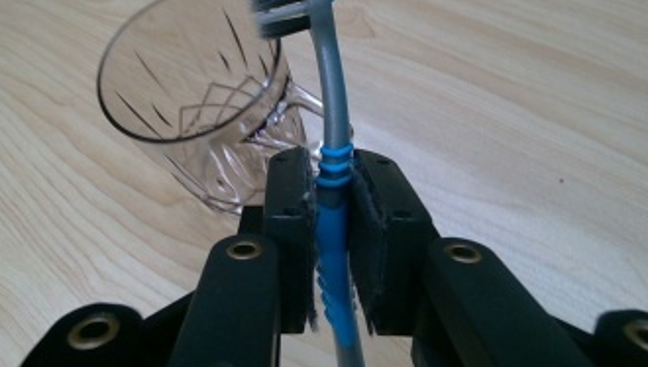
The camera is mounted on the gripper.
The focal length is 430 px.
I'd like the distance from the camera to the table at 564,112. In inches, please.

about 9.7 inches

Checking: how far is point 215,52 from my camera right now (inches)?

about 8.4 inches

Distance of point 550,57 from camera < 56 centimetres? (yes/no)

yes

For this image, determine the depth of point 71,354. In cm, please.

about 5.3 centimetres

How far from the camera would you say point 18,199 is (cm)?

about 26.7 centimetres

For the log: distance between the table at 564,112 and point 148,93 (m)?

about 0.224 metres

